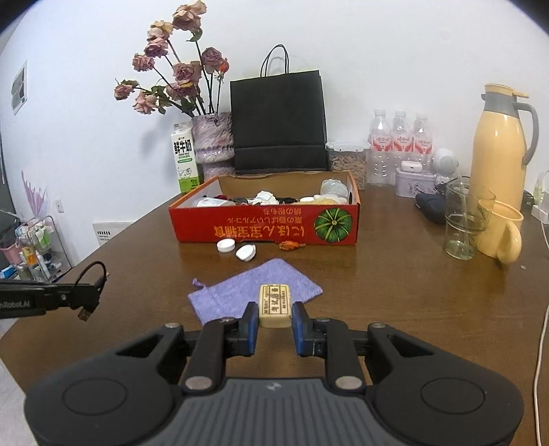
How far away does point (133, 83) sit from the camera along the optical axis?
57.1 cm

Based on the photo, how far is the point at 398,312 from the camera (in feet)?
0.850

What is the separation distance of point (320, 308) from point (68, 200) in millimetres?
1603

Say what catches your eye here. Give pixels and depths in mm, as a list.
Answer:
- red box (268,226): 407 mm
- small tan block (275,305): 140 mm
- orange scrap (291,244): 397 mm
- purple pouch (240,295): 305 mm

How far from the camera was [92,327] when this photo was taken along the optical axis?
10.53 inches

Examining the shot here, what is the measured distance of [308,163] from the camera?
0.641m

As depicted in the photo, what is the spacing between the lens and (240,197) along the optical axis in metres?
0.635

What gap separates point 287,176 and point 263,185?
6.4 cm

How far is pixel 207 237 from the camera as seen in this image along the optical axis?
0.442m

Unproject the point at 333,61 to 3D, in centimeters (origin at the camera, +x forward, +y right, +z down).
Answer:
(57.3, 16.5, -52.9)

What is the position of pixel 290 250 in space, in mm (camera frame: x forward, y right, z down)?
(400, 24, 5)

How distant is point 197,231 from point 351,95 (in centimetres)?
56.7

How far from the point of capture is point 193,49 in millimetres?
632

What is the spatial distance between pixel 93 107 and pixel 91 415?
131.2cm

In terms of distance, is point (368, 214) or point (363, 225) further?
point (368, 214)

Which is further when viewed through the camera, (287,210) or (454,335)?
(287,210)

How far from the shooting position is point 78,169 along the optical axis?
1.017 meters

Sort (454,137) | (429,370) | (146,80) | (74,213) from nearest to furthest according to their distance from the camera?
(429,370), (454,137), (146,80), (74,213)
